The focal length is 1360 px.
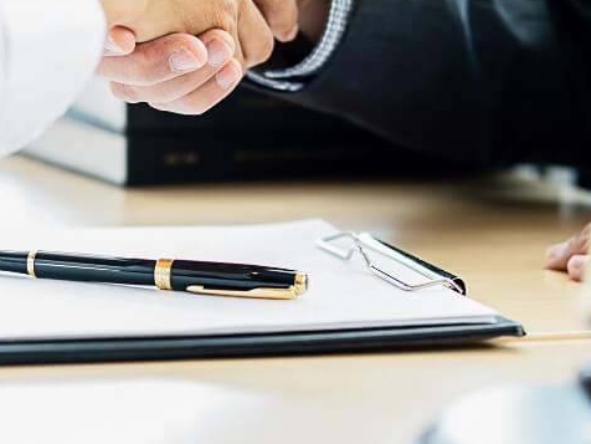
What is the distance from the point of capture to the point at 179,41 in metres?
1.03

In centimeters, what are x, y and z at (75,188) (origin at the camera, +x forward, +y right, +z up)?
(124, -20, 3)

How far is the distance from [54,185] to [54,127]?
137 millimetres

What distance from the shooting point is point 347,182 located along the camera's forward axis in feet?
4.37

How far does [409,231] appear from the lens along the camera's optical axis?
108 cm

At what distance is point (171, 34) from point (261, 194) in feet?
0.85

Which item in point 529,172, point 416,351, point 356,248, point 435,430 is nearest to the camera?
point 435,430

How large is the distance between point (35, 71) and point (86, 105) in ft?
2.24

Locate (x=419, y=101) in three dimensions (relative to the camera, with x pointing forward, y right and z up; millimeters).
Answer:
(1172, 105, 103)

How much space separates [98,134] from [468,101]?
1.15 ft

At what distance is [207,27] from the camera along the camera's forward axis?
42.1 inches

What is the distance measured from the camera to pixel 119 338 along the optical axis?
69 centimetres

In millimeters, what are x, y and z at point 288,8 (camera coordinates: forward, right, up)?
(1153, -6, 181)

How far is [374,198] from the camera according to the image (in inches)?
48.8

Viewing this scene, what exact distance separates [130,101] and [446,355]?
0.48 m

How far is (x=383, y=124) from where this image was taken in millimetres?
1169

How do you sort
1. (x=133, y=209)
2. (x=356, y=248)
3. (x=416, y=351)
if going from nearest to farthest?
(x=416, y=351) → (x=356, y=248) → (x=133, y=209)

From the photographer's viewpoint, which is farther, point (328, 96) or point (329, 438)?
point (328, 96)

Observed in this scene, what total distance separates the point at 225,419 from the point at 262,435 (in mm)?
25

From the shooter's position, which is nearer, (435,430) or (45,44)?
(435,430)

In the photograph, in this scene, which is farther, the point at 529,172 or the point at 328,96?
the point at 529,172

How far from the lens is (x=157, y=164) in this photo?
126 cm

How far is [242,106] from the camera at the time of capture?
4.21ft
